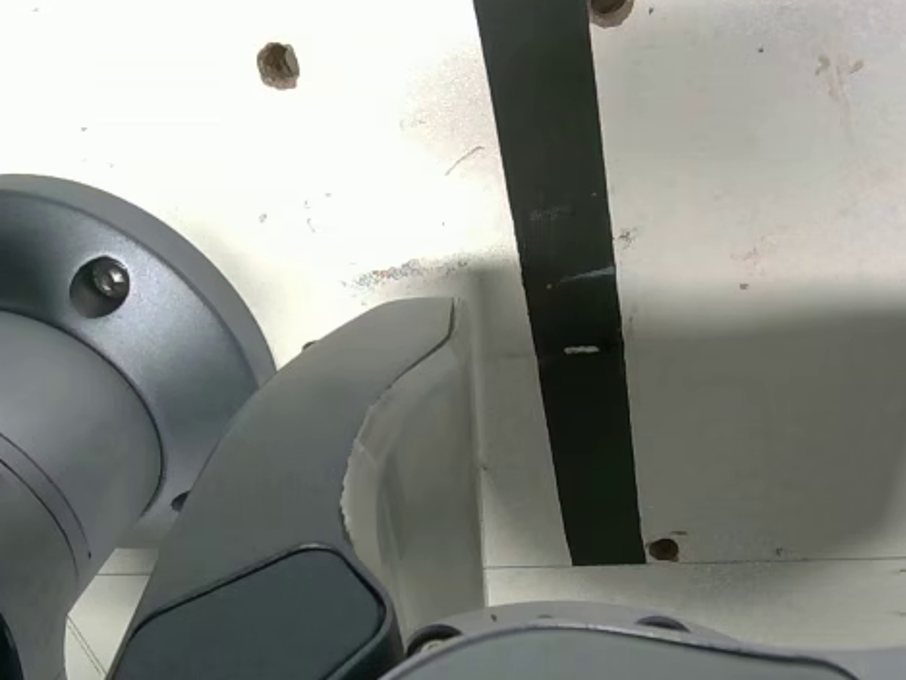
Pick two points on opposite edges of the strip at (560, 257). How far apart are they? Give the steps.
Real size ≈ 2.0 cm
Edge pixels: (519, 262), (614, 252)
Size in the image = √((614 − 519)² + (262 − 252)²) = 96 px
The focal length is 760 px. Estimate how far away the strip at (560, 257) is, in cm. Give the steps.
Depth = focal length × real size / size in the image = 760 × 2.0 / 96 = 15.8 cm
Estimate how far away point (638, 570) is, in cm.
20.7
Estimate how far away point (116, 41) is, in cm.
15.0
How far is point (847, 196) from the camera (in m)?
0.146
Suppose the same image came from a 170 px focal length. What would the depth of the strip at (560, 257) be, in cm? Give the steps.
Depth = focal length × real size / size in the image = 170 × 2.0 / 96 = 3.5 cm
